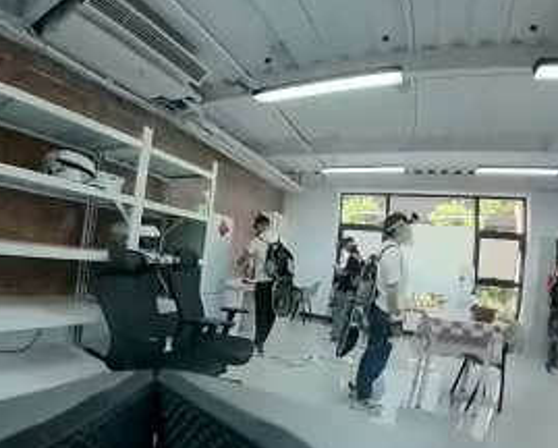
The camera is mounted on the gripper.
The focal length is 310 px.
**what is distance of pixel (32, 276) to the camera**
183 cm

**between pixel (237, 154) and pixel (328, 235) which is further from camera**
pixel (328, 235)

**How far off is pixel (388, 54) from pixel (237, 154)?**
239 cm

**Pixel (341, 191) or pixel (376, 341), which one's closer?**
pixel (376, 341)

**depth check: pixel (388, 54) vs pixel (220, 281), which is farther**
pixel (220, 281)

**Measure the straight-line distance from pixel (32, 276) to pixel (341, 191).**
539 cm

